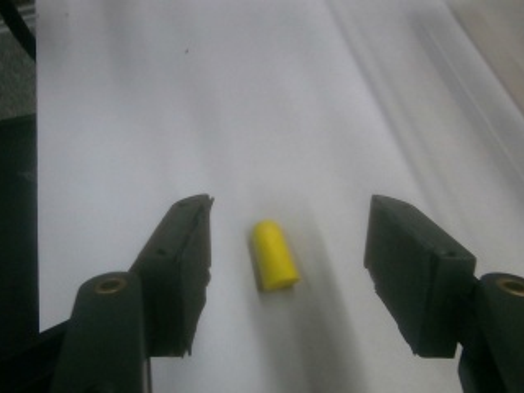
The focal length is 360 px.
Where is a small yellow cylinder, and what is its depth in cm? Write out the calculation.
Position in the image: (275, 252)
Opposite edges: (263, 220), (280, 288)
Size in the image = √((280 − 263)² + (288 − 220)²) = 70 px
Physical size ≈ 2.5 cm
Distance = focal length × physical size / size in the image = 360 × 2.5 / 70 = 12.9 cm
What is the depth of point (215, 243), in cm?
13.6
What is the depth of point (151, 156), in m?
0.151
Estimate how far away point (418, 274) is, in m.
0.073
